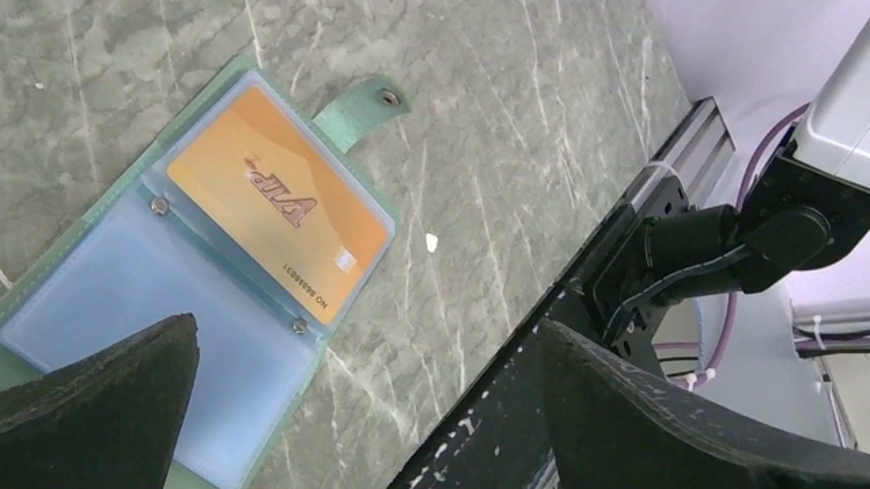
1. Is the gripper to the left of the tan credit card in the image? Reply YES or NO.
NO
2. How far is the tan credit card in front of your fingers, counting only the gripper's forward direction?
8.7 cm
